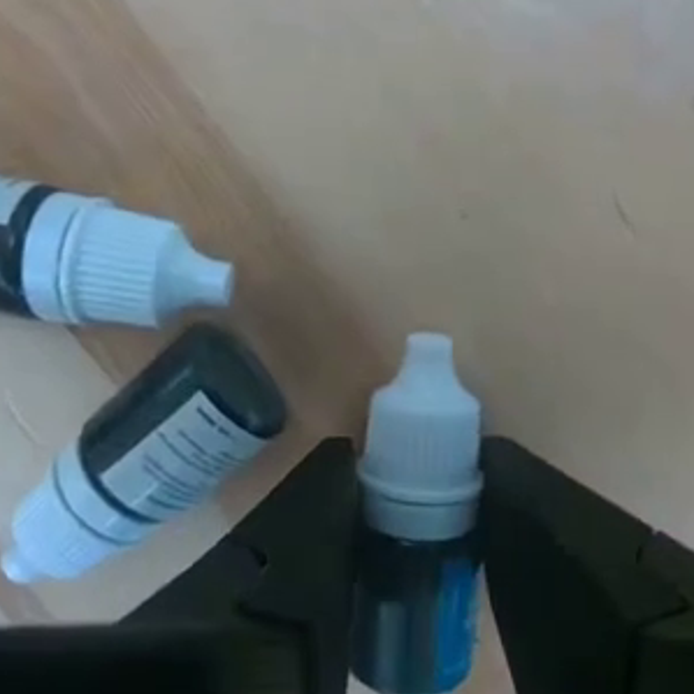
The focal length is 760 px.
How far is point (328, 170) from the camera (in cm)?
10.5
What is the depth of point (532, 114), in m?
0.100
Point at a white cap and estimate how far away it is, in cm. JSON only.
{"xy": [421, 458], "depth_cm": 9.6}
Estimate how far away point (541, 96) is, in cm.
10.0
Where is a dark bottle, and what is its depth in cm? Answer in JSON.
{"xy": [184, 425], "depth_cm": 10.3}
